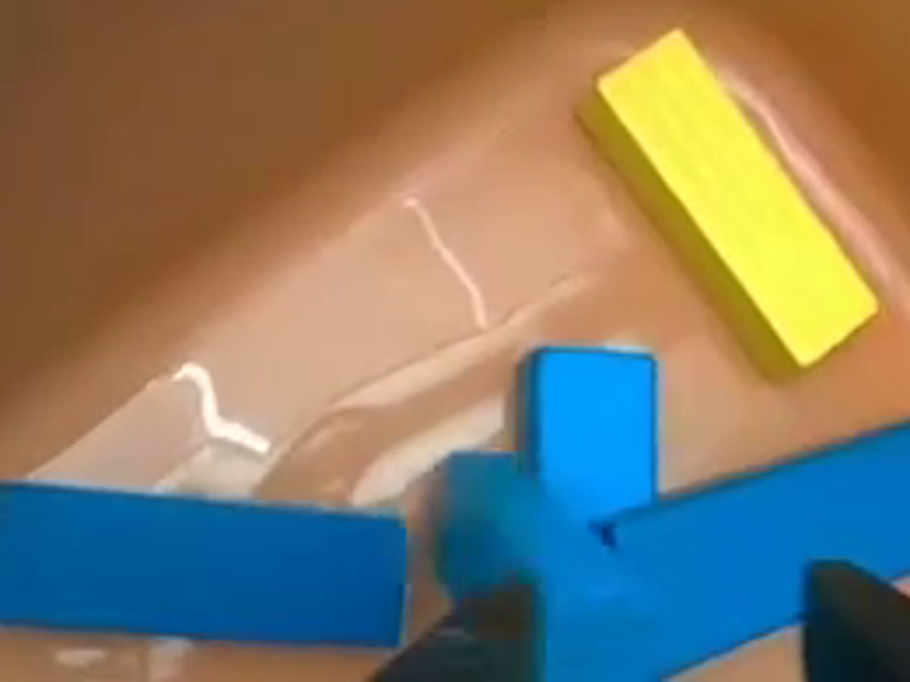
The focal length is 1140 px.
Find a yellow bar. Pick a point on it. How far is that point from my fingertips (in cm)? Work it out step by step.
Where the fingertips would meet: at (661, 638), depth ~ 11.0 cm
Yellow bar: at (729, 204), depth ~ 23.2 cm
Ahead = object depth - fingertip depth = 23.2 - 11.0 = 12.2 cm
Right of the fingertips ~ 2.5 cm
Down from the fingertips ~ -6.7 cm
Straight-line distance = sqrt(ahead**2 + right**2 + down**2) = sqrt(12.2**2 + 2.5**2 + (-6.7)**2) = 14.1 cm
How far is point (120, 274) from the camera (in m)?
0.19
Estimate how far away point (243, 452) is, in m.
0.21
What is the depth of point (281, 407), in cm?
21.6
